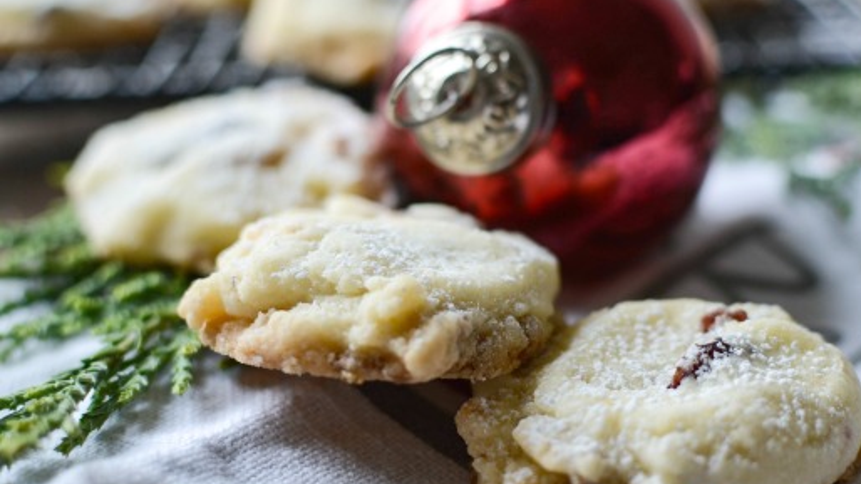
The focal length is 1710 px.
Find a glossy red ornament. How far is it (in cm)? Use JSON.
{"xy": [590, 99], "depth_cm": 28.3}
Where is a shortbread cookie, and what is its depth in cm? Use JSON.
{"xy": [377, 295], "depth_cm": 23.4}
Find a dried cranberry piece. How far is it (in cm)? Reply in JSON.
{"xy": [699, 360], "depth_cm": 23.7}
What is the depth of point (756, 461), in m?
0.222
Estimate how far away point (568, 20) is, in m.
0.285
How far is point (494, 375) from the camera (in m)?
0.240
